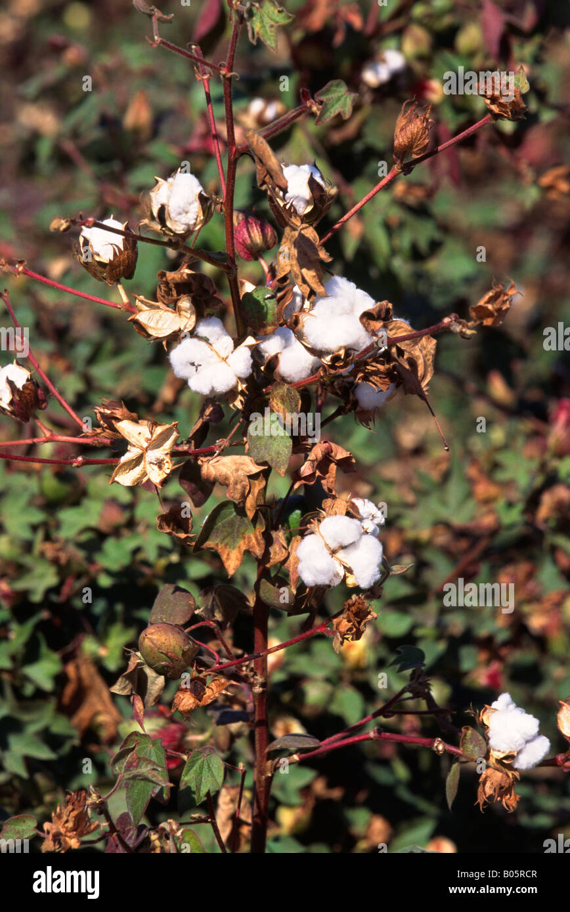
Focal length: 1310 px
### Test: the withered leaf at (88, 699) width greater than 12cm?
no

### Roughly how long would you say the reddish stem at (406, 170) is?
approximately 14.7cm

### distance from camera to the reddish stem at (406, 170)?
approximately 91.5cm

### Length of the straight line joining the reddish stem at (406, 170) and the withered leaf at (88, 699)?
approximately 66.7cm

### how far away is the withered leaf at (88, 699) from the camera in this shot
approximately 132.2cm

